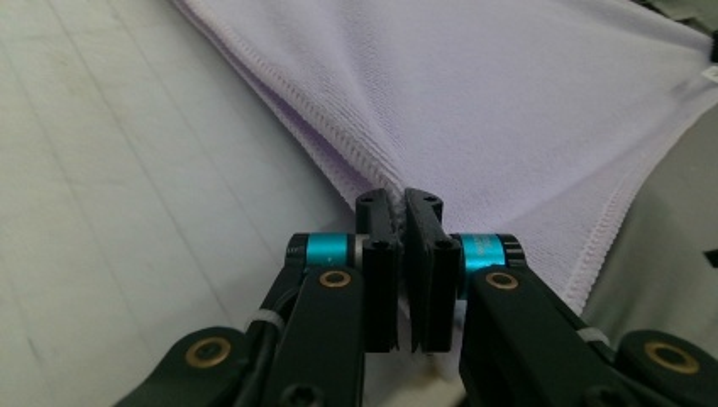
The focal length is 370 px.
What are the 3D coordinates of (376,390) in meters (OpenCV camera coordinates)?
(0.005, 0.054, 0.106)

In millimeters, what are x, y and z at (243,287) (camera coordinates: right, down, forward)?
(-34, 25, 109)

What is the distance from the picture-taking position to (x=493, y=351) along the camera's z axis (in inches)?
2.46

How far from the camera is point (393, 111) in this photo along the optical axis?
0.554 ft

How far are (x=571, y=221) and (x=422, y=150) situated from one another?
0.254ft

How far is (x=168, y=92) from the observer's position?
139mm

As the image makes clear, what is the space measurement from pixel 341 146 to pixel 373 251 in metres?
0.054

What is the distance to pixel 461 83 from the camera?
0.203 meters

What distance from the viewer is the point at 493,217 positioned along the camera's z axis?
152 mm

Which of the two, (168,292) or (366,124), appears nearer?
(168,292)

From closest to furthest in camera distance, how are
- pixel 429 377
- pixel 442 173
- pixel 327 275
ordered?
pixel 327 275
pixel 429 377
pixel 442 173

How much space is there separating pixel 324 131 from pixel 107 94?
0.079 metres

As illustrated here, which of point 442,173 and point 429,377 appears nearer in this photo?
point 429,377

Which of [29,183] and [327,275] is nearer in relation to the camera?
[327,275]

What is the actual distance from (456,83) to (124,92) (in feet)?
0.512

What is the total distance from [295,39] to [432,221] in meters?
0.117

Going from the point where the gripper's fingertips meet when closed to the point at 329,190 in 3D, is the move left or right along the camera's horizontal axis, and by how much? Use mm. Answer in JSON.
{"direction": "left", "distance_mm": 20}

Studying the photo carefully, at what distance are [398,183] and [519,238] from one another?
6.6 centimetres

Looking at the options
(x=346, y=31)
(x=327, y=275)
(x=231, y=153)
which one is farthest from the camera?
(x=346, y=31)

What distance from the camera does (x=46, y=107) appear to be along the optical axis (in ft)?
0.395

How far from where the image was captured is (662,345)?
56 millimetres

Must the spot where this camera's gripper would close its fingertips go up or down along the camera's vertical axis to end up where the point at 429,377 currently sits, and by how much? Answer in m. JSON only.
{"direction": "down", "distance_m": 0.040}

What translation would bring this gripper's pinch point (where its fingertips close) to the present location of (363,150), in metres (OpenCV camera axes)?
(-0.008, -0.025, 0.006)

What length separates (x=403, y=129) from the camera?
6.53 inches

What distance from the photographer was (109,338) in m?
0.092

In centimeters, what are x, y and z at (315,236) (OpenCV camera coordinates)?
(-1.0, 0.8, 8.6)

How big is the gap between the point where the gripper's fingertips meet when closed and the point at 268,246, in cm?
4.0
